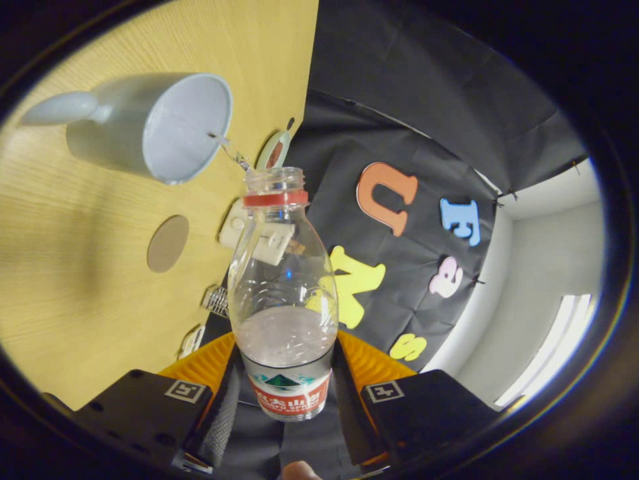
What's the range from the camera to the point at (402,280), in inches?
Roughly 40.0 inches from the viewpoint.
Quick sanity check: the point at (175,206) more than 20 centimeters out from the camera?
yes
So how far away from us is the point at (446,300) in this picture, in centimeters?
111.9 centimeters or so.
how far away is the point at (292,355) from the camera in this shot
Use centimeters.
Maybe 10.0 centimeters.
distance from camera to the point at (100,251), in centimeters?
Roughly 15.1 centimeters.
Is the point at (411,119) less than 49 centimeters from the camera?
no
